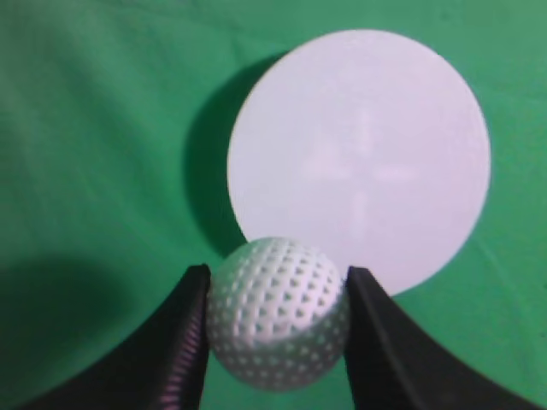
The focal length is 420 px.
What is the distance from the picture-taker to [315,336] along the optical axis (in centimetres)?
9.4

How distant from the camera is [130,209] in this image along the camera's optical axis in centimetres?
20.2

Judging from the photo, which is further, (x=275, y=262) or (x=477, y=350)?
(x=477, y=350)

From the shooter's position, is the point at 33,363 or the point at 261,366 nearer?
the point at 261,366

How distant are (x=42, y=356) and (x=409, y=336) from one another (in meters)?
0.199

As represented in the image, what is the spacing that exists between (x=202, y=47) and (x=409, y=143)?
4.06 inches

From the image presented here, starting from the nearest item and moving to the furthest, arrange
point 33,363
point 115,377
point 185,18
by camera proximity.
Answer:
1. point 115,377
2. point 185,18
3. point 33,363

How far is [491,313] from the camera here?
0.200 m

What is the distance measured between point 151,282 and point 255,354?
0.127 meters

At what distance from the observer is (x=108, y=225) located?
204 millimetres

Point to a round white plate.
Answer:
(376, 145)

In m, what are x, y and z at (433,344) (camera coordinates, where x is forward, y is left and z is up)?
(0.081, -0.031, -0.030)

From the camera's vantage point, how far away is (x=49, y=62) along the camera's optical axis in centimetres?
19.7

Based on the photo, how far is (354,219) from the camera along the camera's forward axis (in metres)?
0.193

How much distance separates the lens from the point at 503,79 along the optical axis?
18.8 cm

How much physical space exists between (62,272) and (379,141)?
16.3 centimetres

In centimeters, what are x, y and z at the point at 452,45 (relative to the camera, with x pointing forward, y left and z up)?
(18.8, -7.9, 6.4)

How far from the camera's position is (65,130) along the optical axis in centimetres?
20.0
